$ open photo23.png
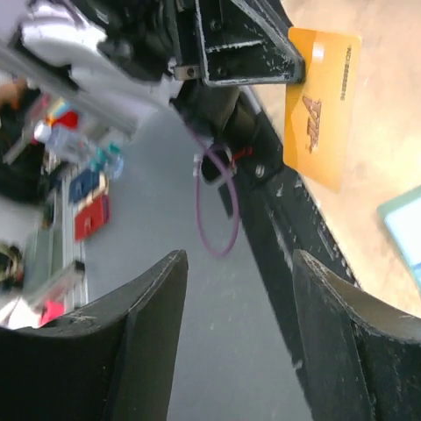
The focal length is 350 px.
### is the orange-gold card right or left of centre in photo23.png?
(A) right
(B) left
(A) right

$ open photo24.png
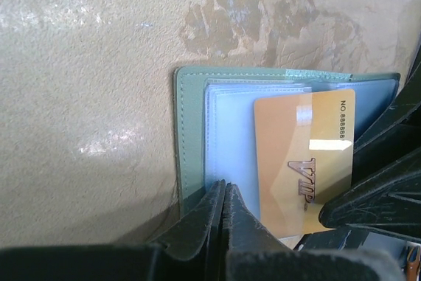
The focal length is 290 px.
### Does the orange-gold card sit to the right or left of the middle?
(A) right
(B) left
(A) right

